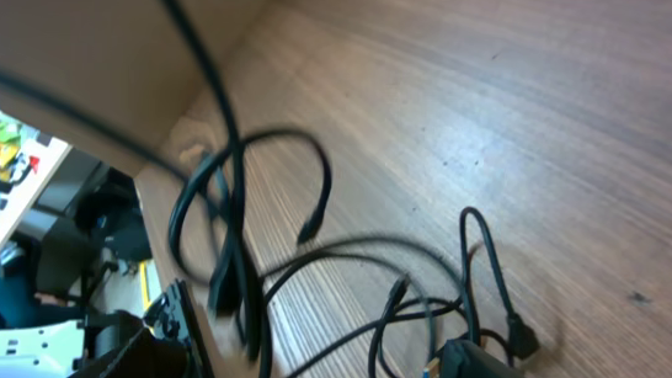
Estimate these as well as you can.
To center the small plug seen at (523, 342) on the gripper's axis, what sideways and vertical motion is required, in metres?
You'd move 0.180 m right and 0.161 m down.
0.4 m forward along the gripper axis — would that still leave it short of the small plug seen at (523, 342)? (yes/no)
no
